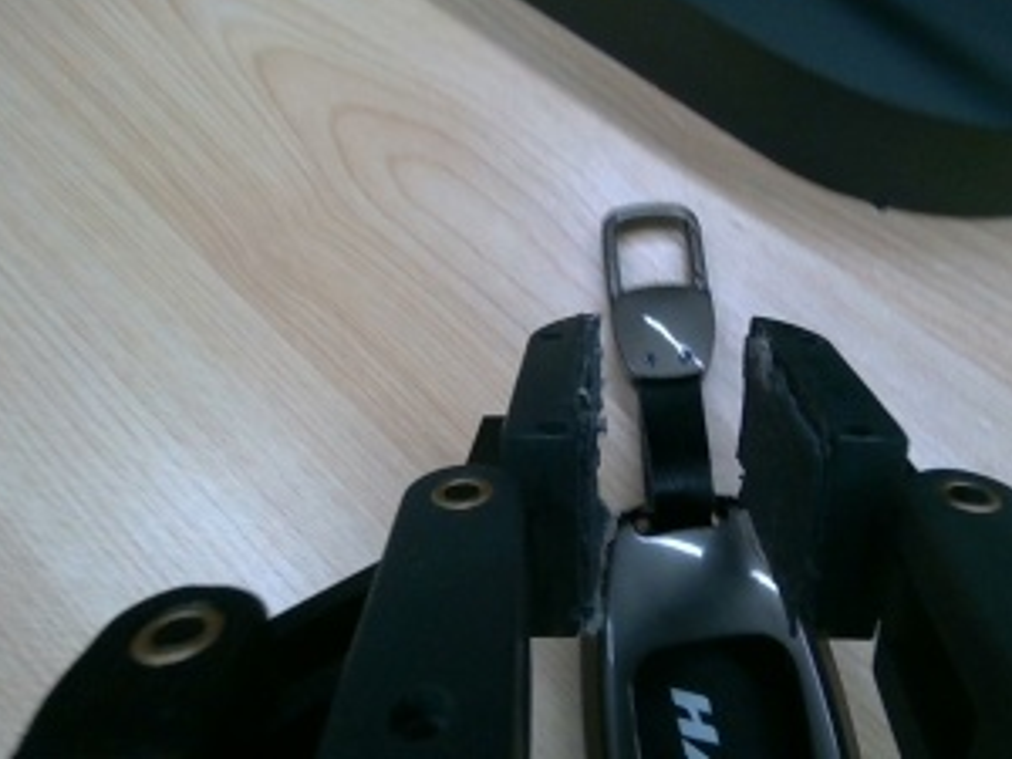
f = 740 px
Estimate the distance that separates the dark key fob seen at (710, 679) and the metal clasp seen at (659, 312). approx. 7.0 centimeters
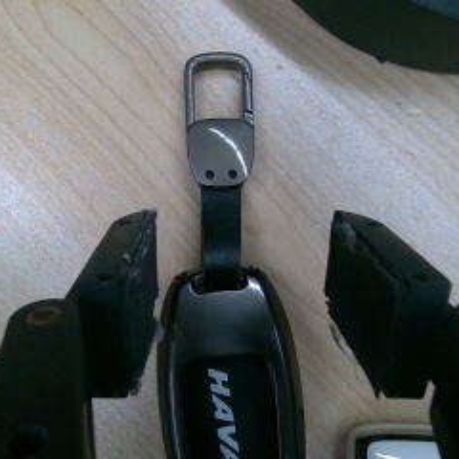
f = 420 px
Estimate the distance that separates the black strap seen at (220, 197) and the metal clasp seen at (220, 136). approx. 1.9 centimeters
